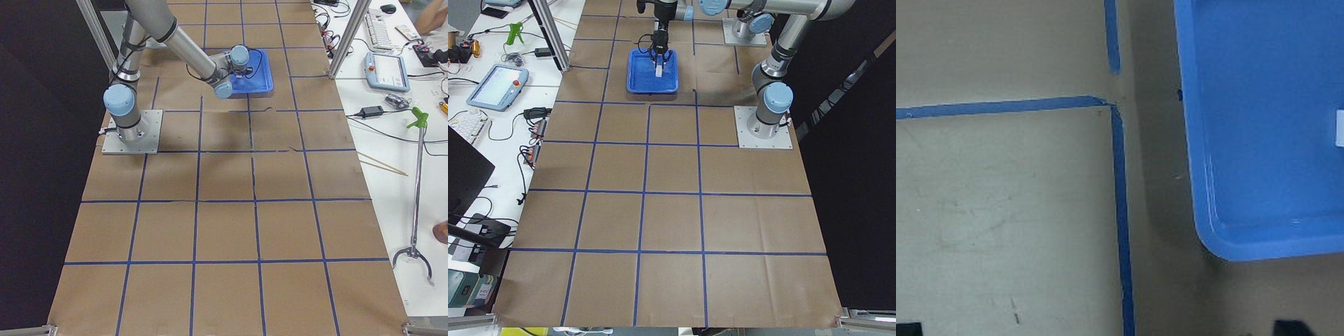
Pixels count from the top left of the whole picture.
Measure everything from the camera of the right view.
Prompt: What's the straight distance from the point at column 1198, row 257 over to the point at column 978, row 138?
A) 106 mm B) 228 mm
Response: B

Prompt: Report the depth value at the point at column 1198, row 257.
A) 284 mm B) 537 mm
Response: B

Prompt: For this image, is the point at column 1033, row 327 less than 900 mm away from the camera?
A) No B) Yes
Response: B

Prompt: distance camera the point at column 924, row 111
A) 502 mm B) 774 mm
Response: A

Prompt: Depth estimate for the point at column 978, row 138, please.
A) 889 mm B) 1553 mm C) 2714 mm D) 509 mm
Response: D

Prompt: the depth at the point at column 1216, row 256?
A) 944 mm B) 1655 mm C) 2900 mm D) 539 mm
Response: D

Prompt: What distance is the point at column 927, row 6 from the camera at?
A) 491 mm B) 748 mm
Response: A

